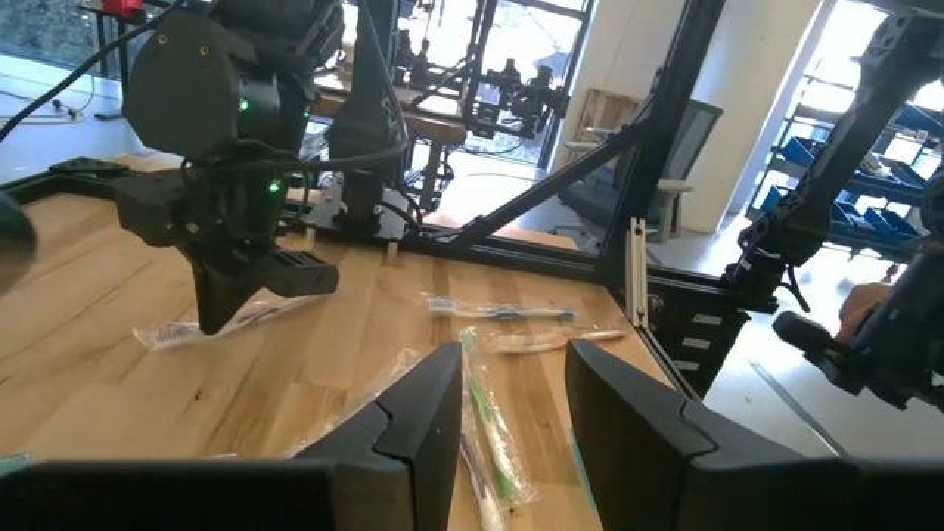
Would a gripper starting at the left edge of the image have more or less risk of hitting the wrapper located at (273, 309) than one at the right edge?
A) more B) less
A
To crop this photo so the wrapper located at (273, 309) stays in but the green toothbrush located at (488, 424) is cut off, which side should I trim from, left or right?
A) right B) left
A
